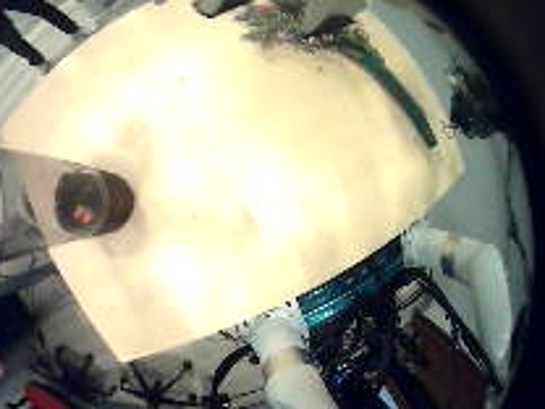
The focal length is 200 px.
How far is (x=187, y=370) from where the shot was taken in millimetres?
956

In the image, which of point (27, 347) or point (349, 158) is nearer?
point (349, 158)

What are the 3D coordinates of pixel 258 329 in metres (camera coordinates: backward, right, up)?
(-0.381, -0.012, -0.265)

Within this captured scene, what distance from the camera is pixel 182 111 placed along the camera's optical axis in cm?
33.0

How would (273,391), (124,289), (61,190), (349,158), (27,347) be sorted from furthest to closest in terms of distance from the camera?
(27,347) > (349,158) > (124,289) > (273,391) > (61,190)

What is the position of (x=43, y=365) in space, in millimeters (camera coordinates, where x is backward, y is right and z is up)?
(-486, -1941, -1426)

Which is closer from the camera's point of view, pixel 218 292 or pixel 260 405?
pixel 218 292

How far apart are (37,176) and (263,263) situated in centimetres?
35.9

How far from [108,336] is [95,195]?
35.8cm

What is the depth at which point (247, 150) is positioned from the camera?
35.9 cm

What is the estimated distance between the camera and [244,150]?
35.7 cm

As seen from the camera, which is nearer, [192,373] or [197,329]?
[197,329]

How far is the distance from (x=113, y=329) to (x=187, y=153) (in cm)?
41.7

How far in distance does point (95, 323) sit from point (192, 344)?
101.8 centimetres

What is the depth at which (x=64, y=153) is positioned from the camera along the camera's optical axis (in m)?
0.26

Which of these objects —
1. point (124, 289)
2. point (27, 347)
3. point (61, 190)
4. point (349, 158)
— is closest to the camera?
point (61, 190)

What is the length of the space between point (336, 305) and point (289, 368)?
9.84 inches

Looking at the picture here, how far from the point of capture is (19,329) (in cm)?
41.0

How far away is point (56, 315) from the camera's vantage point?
0.68 metres

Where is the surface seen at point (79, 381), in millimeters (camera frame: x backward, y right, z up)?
(-613, -1459, -1468)

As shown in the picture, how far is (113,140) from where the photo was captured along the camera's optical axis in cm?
29.3

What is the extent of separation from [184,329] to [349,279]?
1.331 feet

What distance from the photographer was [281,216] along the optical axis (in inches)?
14.65
